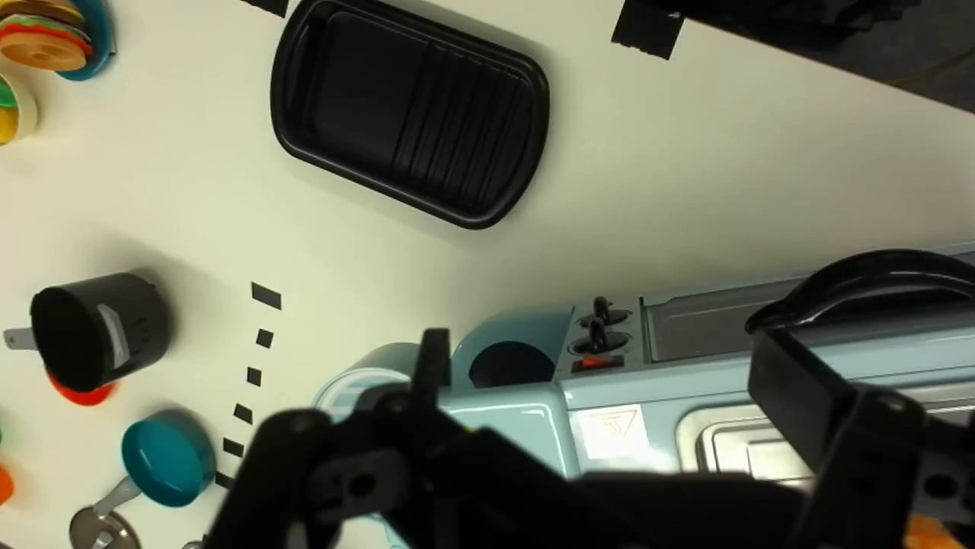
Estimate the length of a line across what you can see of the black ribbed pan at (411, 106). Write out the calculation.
True size ≈ 25.7 cm
Opposite edges: (274, 60), (540, 158)
Size in pixels = sqrt((540 - 274)^2 + (158 - 60)^2) = 283 px
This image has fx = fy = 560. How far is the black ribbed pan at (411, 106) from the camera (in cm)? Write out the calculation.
Distance = focal length * true size / size in pixels = 560 * 25.7 / 283 = 50.9 cm
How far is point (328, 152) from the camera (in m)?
0.53
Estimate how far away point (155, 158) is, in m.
0.59
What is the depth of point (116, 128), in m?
0.59
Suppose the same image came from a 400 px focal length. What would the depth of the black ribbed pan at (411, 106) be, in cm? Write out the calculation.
Distance = focal length * true size / size in pixels = 400 * 25.7 / 283 = 36.3 cm
